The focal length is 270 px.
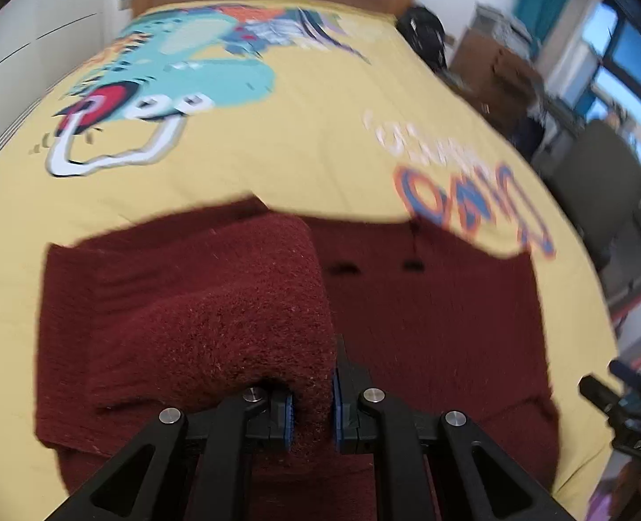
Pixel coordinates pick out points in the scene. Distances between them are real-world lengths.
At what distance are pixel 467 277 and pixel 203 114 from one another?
1.304 feet

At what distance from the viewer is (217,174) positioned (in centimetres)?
26.6

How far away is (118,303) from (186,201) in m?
0.120

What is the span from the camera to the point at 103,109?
12.16 inches

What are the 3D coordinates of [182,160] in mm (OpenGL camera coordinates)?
(-155, 115, -267)

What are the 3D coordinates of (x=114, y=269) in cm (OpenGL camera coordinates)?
(-16.1, -0.6, -17.0)

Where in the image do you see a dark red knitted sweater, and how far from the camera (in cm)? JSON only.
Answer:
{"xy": [433, 318], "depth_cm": 22.1}

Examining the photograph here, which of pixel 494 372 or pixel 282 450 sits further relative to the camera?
pixel 494 372

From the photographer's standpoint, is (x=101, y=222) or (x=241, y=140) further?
(x=241, y=140)

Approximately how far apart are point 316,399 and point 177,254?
0.521ft

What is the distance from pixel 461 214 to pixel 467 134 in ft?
1.155

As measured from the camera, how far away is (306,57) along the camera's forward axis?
0.571 metres

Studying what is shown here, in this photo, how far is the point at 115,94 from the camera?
0.338 m

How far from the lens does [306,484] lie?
135mm

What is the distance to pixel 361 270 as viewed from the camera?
0.748ft

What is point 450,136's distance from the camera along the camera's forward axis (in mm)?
481

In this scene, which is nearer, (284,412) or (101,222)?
(284,412)

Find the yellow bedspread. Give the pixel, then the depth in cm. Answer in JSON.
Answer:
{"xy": [300, 149], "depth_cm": 31.7}

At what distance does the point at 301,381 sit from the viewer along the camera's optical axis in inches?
3.05
